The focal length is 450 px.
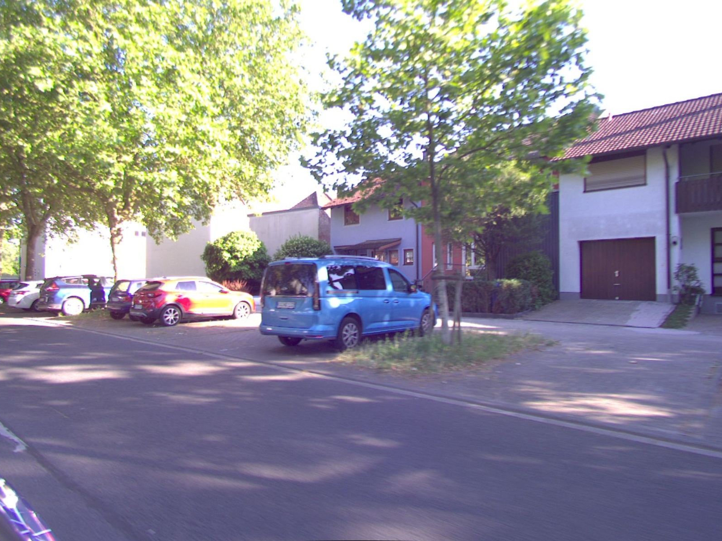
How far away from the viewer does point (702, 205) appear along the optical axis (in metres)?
14.0

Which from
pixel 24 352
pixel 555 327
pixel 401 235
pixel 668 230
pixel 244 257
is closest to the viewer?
pixel 24 352

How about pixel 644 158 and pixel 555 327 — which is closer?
pixel 555 327

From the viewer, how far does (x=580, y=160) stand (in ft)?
24.4

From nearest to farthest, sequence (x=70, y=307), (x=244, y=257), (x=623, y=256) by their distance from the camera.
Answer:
1. (x=623, y=256)
2. (x=70, y=307)
3. (x=244, y=257)

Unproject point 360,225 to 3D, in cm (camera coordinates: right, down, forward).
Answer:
(-4, -264, 2709)

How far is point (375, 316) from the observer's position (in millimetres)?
9186

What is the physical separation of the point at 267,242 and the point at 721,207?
1046 inches

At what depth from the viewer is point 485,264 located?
18820 mm

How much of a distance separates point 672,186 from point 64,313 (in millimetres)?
22510

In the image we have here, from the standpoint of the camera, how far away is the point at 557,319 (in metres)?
13.8

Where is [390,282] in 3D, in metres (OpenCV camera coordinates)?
(0.64, 0.26, 9.74)

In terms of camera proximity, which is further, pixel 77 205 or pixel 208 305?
pixel 77 205

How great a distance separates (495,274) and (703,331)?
6548mm

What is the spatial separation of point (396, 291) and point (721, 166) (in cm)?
1279

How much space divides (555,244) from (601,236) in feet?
5.31

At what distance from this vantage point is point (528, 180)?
8.68 metres

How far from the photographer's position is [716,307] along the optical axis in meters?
14.8

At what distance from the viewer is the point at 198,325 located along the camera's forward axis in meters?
14.2

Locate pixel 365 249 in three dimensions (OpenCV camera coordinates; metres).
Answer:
(0.25, -1.10, 23.99)

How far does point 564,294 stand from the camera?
16826 mm

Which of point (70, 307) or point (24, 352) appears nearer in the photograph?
point (24, 352)

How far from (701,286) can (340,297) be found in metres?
12.0
